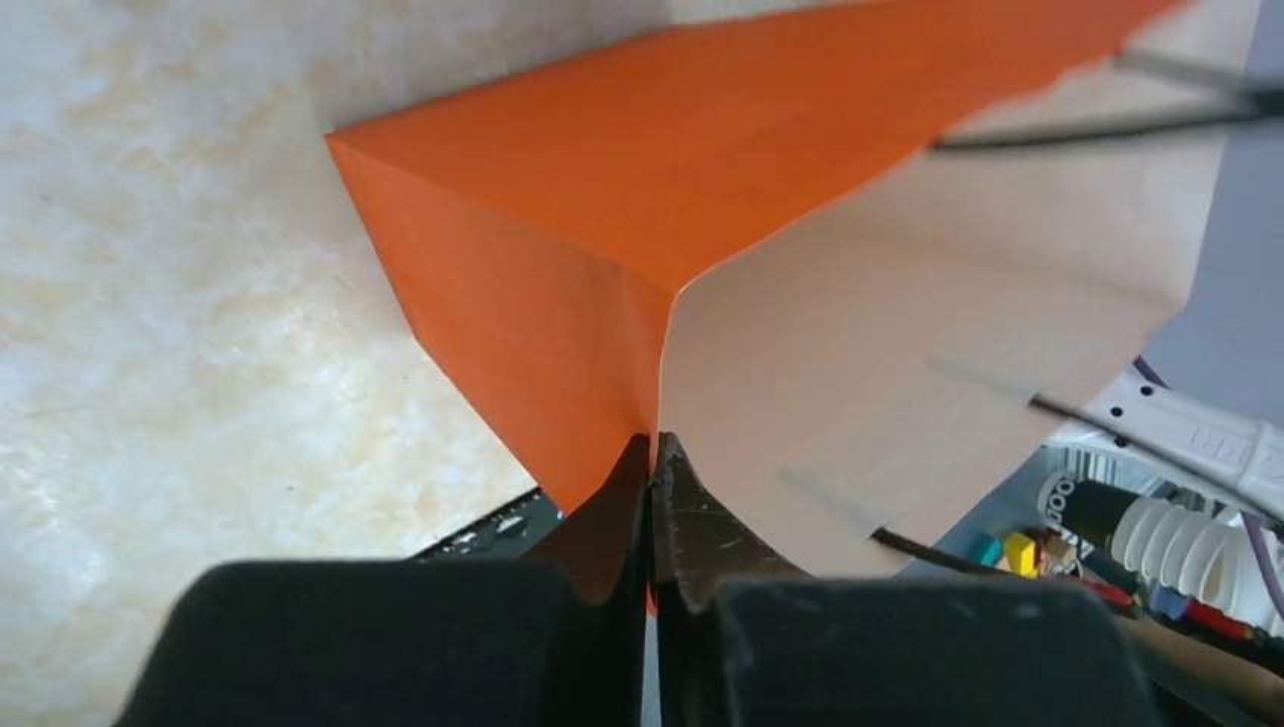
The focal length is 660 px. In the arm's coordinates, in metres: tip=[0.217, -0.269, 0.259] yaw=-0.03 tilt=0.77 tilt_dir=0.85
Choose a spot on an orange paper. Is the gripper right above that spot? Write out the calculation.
Orange paper: at (564, 188)
Where the gripper would land: (596, 410)
Gap right in the image ≈ 0.000 m
Gap up in the image ≈ 0.056 m
Image right, in the arm's axes = (cos(yaw), sin(yaw)) = (cos(-0.03), sin(-0.03)) = (1.000, -0.030)
Image up, in the arm's axes = (-sin(yaw), cos(yaw)) = (0.030, 1.000)
Move = gap right · image right + gap up · image up = 0.000 · (1.000, -0.030) + 0.056 · (0.030, 1.000) = (0.002, 0.056) m
New position = tip + move = (0.217, -0.269) + (0.002, 0.056) = (0.219, -0.213) m
Length of the move = √(0.002² + 0.056²) = 0.056 m
Lined up (within 0.02 m)? 0.056 ≥ 0.02, so no
